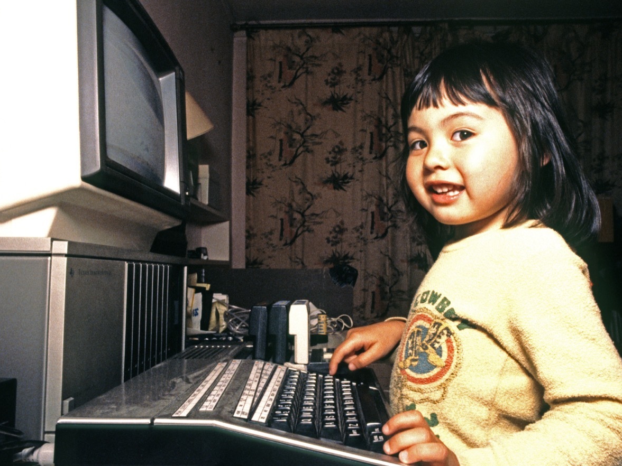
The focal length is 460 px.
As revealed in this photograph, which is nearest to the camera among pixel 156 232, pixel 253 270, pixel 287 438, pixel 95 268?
pixel 287 438

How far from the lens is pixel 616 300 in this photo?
9.52 ft

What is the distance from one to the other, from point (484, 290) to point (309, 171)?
8.90ft

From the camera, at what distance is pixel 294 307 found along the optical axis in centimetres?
103

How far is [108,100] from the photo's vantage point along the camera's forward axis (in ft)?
2.15

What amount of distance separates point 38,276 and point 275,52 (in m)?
3.12

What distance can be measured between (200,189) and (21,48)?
1.32m

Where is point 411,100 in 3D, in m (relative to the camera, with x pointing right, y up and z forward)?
(0.18, 0.23, 0.80)

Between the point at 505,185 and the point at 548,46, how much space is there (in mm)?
3195

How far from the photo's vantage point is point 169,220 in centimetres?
93

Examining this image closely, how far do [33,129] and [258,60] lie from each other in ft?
9.75

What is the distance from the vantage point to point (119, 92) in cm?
71

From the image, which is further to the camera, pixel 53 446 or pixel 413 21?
pixel 413 21

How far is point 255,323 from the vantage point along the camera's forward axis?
37.2 inches

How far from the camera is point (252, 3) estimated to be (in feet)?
10.1

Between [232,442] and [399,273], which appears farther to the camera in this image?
[399,273]

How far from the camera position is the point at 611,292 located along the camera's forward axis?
294cm

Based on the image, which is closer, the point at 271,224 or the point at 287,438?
the point at 287,438

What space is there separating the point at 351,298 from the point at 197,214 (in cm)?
75

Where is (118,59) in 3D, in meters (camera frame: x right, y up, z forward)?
(-0.31, 0.28, 0.73)

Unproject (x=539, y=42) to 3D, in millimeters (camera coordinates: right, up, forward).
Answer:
(1639, 1367, 3299)

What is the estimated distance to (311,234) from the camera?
129 inches

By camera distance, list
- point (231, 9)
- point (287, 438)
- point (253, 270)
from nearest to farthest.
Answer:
1. point (287, 438)
2. point (253, 270)
3. point (231, 9)
